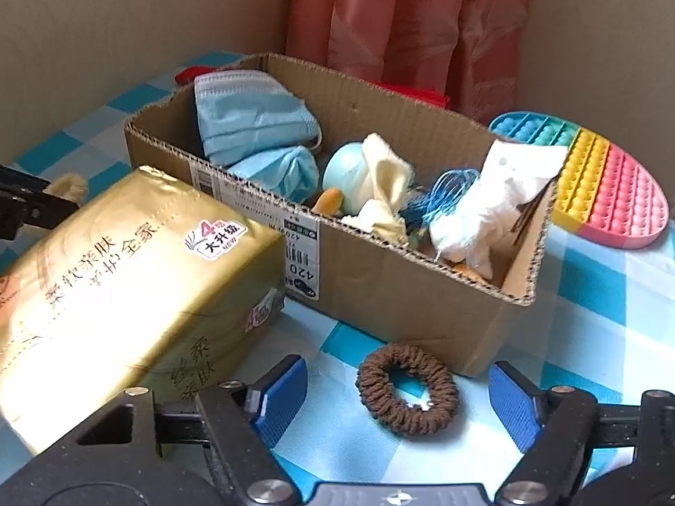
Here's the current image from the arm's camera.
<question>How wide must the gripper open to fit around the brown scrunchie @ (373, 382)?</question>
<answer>About 4.8 cm</answer>
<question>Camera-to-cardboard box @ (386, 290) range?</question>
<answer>About 19.0 cm</answer>
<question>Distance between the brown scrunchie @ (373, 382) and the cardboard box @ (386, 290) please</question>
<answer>About 4.1 cm</answer>
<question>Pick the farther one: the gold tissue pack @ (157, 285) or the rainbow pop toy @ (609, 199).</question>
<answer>The rainbow pop toy</answer>
